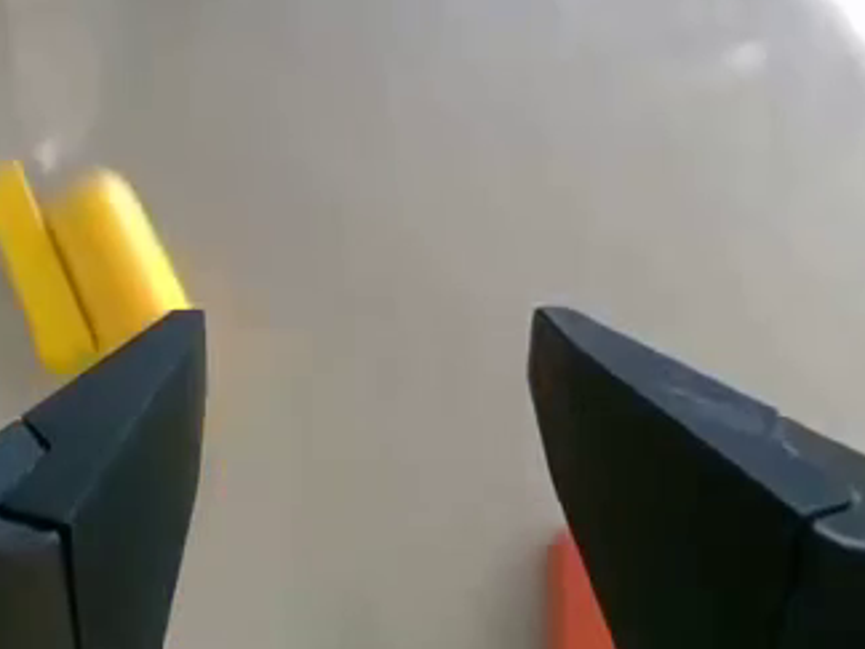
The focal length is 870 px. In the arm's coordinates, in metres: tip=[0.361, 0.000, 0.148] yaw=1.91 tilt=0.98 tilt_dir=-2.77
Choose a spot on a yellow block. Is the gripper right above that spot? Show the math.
Yellow block: at (118, 268)
Spot straight below the gripper: (368, 602)
Gap right in the image ≈ -0.072 m
Gap up in the image ≈ 0.085 m
Image right, in the arm's axes = (cos(yaw), sin(yaw)) = (cos(1.91), sin(1.91)) = (-0.333, 0.943)
Image up, in the arm's axes = (-sin(yaw), cos(yaw)) = (-0.943, -0.333)
Move = gap right × image right + gap up × image up = -0.072 × (-0.333, 0.943) + 0.085 × (-0.943, -0.333) = (-0.056, -0.096) m
New position = tip + move = (0.361, 0.000) + (-0.056, -0.096) = (0.305, -0.096) m
Length of the move = √((-0.056)² + (-0.096)²) = 0.111 m
Lined up (within 0.02 m)? 0.111 ≥ 0.02, so no
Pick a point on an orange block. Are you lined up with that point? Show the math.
Orange block: at (575, 631)
Spot straight below the gripper: (368, 602)
Gap right in the image ≈ 0.051 m
Gap up in the image ≈ -0.009 m
Image right, in the arm's axes = (cos(yaw), sin(yaw)) = (cos(1.91), sin(1.91)) = (-0.333, 0.943)
Image up, in the arm's axes = (-sin(yaw), cos(yaw)) = (-0.943, -0.333)
Move = gap right × image right + gap up × image up = 0.051 × (-0.333, 0.943) + (-0.009) × (-0.943, -0.333) = (-0.008, 0.051) m
New position = tip + move = (0.361, 0.000) + (-0.008, 0.051) = (0.353, 0.051) m
Length of the move = √((-0.008)² + 0.051²) = 0.052 m
Lined up (within 0.02 m)? 0.052 ≥ 0.02, so no
